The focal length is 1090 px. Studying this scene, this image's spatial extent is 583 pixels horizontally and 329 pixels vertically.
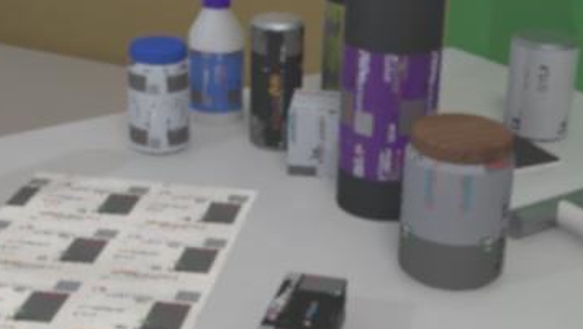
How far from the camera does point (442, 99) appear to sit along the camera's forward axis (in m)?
1.297

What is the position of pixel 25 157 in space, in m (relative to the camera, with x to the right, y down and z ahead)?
(-0.256, -0.007, 1.093)

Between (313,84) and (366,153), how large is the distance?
0.390 m

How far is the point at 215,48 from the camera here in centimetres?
115.4

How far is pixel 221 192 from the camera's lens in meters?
1.027

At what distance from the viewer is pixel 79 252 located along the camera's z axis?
90.9 cm

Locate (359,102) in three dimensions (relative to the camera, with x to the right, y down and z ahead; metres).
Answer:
(0.059, -0.054, 0.943)

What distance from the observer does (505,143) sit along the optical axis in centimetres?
82.4

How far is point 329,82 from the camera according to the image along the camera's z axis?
112.9cm

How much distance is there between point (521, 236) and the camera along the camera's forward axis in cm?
93.7

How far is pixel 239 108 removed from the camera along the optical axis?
119.7cm

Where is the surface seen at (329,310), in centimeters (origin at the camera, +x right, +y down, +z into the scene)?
(2.7, 10.1, 75.8)

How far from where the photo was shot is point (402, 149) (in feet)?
3.114
